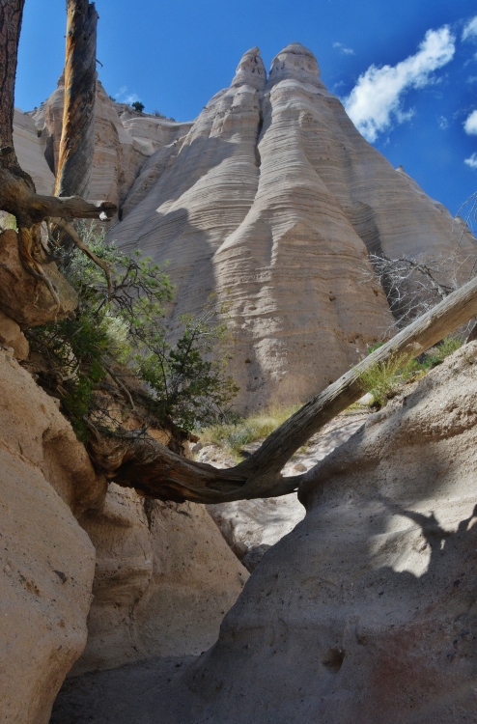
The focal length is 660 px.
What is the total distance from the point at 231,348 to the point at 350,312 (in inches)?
145

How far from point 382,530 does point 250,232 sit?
15981mm

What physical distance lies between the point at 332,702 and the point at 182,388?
4736mm

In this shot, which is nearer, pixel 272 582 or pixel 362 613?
pixel 362 613

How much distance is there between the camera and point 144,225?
23.4m

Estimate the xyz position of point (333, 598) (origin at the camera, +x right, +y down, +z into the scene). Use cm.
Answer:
(61, 152, 420)

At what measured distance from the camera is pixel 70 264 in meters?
7.47

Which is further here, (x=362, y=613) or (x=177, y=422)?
(x=177, y=422)

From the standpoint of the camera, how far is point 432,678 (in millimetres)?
3266

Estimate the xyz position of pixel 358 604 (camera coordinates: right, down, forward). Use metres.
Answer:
(0.73, 1.47, 3.98)

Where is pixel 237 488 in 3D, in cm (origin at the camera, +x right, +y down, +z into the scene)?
(-1, 121, 625)

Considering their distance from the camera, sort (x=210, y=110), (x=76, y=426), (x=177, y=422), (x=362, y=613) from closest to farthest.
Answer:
1. (x=362, y=613)
2. (x=76, y=426)
3. (x=177, y=422)
4. (x=210, y=110)

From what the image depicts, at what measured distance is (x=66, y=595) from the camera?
3707 mm

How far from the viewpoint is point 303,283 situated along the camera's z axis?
60.1 feet

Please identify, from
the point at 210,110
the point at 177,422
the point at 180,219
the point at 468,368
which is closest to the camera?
the point at 468,368

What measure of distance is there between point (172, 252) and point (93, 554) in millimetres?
17200

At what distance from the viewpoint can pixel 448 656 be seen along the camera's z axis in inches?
129

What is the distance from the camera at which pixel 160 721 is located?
4.72 metres

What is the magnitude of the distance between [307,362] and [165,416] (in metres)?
9.38

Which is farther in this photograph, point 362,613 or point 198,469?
point 198,469

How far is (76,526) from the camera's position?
4.43m

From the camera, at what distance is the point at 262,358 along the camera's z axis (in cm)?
1683

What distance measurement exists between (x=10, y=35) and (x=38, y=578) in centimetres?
468
